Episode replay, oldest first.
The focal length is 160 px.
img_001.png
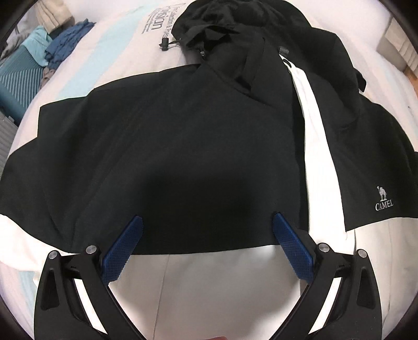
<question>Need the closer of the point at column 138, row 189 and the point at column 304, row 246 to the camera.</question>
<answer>the point at column 304, row 246</answer>
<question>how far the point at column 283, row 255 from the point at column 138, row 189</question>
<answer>roughly 11.3 centimetres</answer>
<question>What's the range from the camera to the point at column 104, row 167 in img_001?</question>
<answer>roughly 11.5 centimetres</answer>
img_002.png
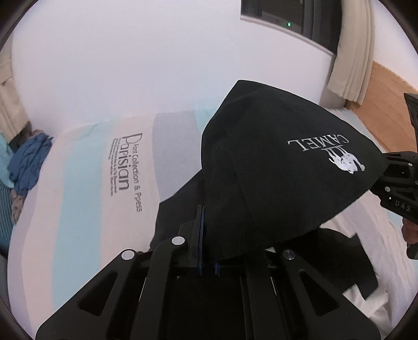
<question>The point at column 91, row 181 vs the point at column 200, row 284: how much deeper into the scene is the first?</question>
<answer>roughly 21.7 centimetres</answer>
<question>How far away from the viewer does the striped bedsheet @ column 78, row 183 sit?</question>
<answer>roughly 33.0 centimetres</answer>
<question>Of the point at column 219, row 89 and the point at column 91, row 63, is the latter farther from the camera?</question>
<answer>no</answer>
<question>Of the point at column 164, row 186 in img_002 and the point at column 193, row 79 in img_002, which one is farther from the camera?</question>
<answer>the point at column 193, row 79 in img_002</answer>
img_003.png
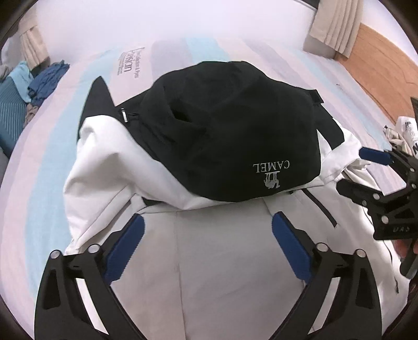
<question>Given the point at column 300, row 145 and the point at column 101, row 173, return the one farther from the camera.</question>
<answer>the point at column 300, row 145</answer>
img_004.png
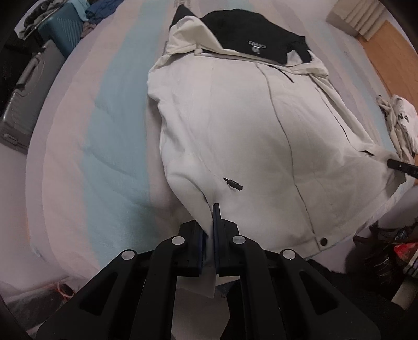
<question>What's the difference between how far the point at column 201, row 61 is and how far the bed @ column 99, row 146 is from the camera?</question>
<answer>roughly 5.7 centimetres</answer>
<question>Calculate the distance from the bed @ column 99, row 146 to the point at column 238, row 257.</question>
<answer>roughly 29.4 centimetres</answer>
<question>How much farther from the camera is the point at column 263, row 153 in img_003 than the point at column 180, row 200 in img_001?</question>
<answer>4.3 centimetres</answer>
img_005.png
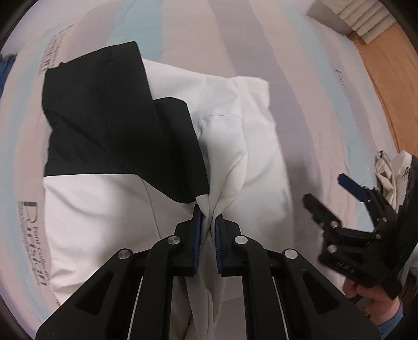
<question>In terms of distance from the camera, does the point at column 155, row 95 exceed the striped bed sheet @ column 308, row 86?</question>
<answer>no</answer>
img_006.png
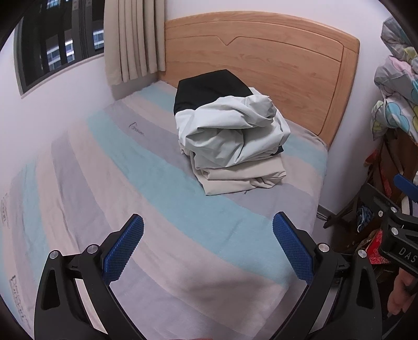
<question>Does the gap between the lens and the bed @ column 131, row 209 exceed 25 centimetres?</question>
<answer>yes</answer>
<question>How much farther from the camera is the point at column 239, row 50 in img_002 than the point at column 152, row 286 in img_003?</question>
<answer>38.2 centimetres</answer>
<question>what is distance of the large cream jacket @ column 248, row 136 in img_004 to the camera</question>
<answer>roughly 26.4 centimetres</answer>
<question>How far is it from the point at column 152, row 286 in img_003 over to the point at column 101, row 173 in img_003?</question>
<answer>roughly 11.6 centimetres</answer>
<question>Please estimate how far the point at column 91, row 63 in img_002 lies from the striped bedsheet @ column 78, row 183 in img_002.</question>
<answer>roughly 41.9 centimetres</answer>
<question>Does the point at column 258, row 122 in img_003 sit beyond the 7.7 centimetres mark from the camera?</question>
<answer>yes</answer>
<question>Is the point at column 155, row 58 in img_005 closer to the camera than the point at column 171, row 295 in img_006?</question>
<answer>yes</answer>
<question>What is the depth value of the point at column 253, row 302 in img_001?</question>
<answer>roughly 8.0 centimetres</answer>
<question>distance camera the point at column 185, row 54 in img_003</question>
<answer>roughly 45.7 centimetres</answer>
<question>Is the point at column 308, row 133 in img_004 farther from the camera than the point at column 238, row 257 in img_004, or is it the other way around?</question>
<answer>the point at column 308, row 133 in img_004</answer>
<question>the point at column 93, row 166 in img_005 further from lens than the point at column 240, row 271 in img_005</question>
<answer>yes</answer>
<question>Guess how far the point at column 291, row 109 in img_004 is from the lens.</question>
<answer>roughly 29.0 centimetres</answer>
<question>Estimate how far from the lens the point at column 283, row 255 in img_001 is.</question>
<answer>roughly 9.1 centimetres</answer>
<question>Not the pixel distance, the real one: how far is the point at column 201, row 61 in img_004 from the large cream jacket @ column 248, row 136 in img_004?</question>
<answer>roughly 21.4 centimetres</answer>
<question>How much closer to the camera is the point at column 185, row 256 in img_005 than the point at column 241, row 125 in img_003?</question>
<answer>7.8 centimetres</answer>
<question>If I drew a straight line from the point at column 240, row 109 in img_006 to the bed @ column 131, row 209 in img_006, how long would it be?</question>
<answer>roughly 41.2 centimetres</answer>
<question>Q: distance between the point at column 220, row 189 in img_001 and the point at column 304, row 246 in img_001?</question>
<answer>roughly 6.5 centimetres</answer>
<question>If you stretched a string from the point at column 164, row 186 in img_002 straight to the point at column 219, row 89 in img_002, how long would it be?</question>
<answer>roughly 46.3 centimetres</answer>
